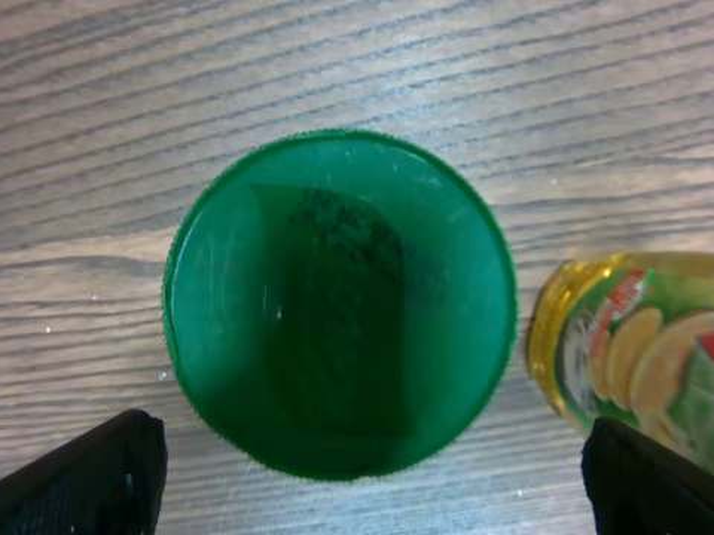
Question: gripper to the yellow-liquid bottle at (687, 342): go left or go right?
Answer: right

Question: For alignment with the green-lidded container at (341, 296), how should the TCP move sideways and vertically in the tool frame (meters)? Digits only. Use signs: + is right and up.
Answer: (-0.004, 0.029)

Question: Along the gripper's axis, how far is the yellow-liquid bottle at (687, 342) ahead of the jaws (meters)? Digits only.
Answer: 0.013

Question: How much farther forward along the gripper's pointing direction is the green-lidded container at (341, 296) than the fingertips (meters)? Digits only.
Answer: 0.006

